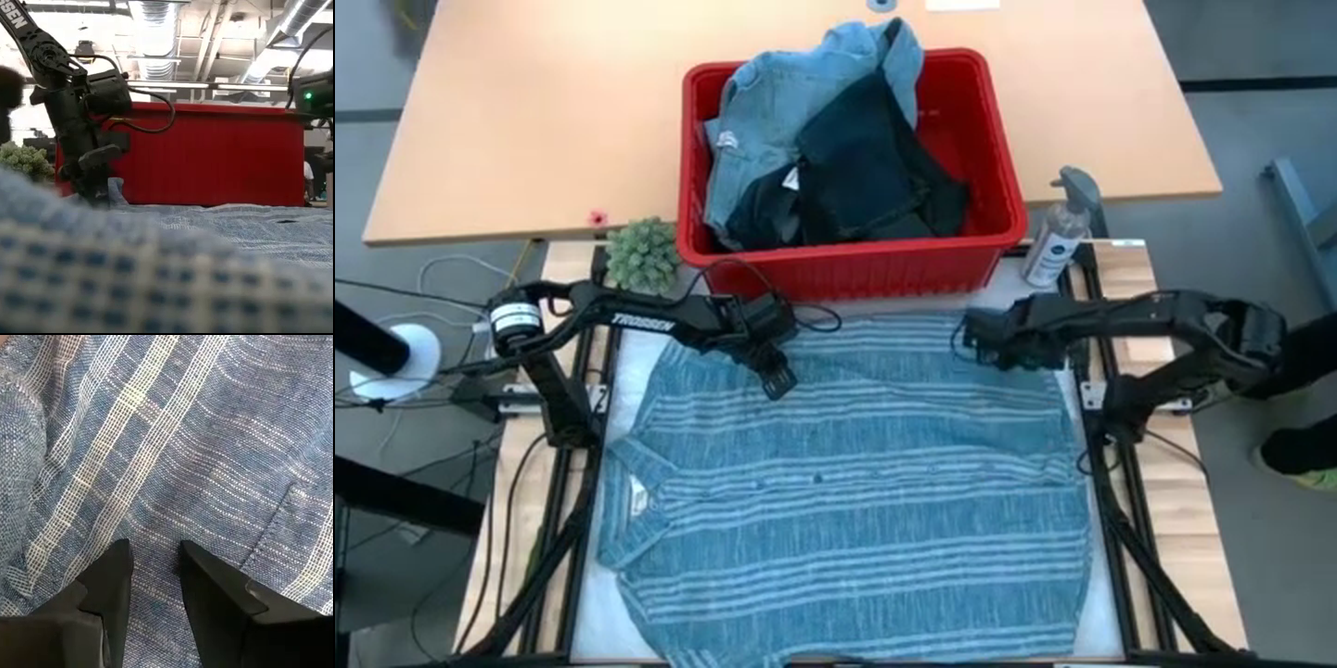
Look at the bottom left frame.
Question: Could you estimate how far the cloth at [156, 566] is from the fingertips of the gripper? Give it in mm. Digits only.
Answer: 5

